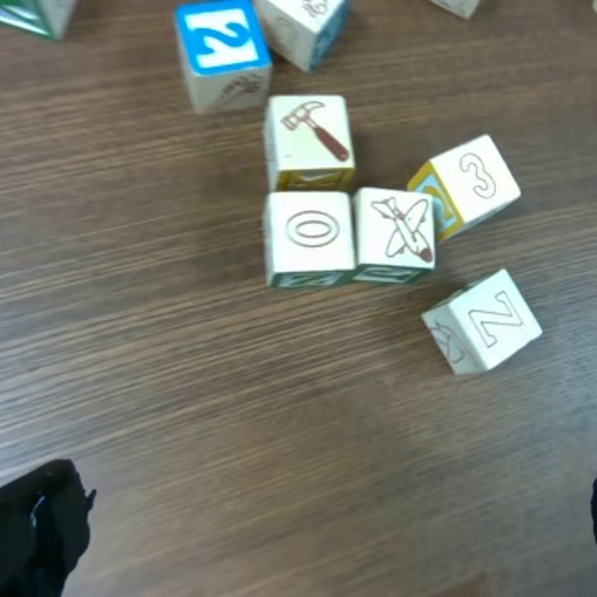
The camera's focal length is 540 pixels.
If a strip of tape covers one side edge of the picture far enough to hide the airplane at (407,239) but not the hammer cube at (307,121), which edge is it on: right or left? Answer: right
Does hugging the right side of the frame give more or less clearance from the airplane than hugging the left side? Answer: less
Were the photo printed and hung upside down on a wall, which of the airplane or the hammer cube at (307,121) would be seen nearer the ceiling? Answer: the airplane
